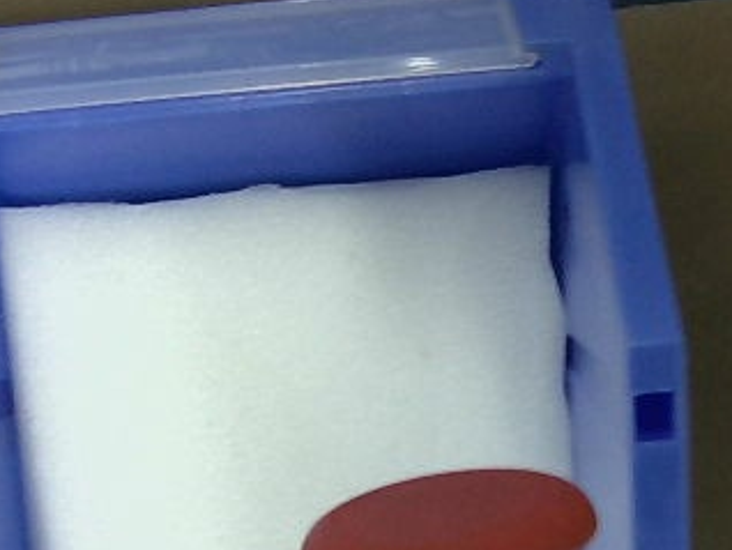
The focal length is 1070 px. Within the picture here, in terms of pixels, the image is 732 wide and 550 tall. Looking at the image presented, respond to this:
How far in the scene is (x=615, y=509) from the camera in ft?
0.779

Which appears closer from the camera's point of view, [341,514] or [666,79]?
[341,514]

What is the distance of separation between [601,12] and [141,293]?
0.523 feet

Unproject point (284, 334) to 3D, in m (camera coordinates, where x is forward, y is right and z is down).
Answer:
(0.331, -0.025, 0.019)

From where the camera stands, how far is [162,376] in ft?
1.099

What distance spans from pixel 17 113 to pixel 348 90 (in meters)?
0.091

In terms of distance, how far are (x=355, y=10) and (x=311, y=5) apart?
0.013 metres

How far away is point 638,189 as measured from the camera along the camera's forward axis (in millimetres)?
242

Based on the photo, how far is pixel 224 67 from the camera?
0.963 ft

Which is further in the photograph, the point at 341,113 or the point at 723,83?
the point at 723,83

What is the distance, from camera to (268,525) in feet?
1.097

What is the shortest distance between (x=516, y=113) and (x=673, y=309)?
9.7cm

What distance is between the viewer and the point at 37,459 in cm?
33.9

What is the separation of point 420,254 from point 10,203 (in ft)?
0.421

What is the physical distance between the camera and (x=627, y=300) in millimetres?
222

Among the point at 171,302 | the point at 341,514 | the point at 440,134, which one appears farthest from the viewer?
the point at 171,302

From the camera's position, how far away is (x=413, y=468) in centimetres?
32.9

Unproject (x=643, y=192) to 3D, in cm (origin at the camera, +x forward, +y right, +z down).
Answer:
(24.1, 6.3, -1.9)

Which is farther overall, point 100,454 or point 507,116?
point 100,454

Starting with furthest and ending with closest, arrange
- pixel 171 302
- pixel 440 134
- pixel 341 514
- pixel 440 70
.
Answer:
pixel 171 302 → pixel 440 134 → pixel 440 70 → pixel 341 514

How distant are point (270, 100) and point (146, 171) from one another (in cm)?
5.3

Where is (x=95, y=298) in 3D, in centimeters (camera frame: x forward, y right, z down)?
(33.5, -8.3, 0.7)

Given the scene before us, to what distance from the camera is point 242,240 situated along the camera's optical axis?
330mm
